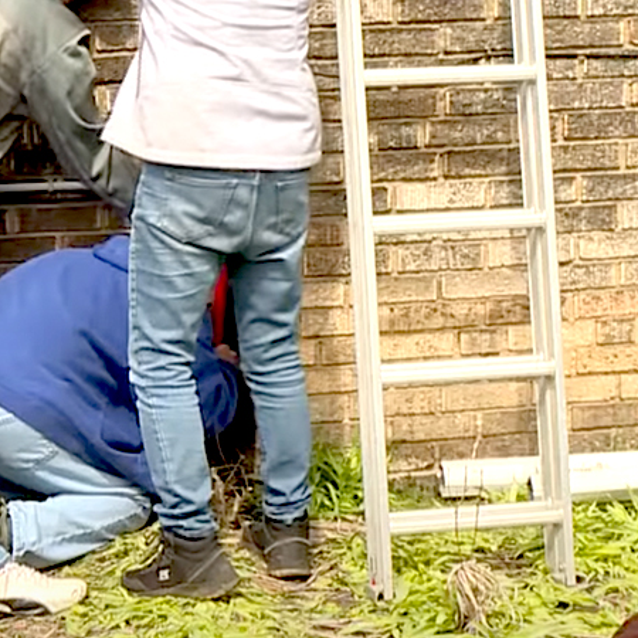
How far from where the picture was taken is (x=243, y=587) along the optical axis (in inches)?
167

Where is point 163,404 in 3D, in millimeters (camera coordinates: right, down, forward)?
(-395, 218, 4103)

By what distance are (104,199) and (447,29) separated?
1121 millimetres

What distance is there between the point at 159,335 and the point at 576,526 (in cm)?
138

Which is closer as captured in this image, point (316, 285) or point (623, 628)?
point (623, 628)

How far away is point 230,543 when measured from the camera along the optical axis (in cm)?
454

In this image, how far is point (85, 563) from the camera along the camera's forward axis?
438cm

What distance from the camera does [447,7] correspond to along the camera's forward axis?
468cm

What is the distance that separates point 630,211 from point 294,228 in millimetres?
1302

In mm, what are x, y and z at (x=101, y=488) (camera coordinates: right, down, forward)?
(-598, 465, 4437)

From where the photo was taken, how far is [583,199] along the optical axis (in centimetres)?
491

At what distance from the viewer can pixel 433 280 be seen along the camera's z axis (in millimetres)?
4861

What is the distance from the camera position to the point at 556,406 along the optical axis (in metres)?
4.32

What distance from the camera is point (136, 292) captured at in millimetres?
4084

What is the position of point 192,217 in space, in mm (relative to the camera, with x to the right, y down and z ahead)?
(-315, -251, 3982)

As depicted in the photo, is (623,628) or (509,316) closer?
(623,628)

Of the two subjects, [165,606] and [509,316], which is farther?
[509,316]

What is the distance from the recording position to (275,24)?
401 cm

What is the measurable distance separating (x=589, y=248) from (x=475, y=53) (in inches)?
27.9

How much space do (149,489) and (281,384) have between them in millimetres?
544

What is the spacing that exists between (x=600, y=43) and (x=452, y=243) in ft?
2.44
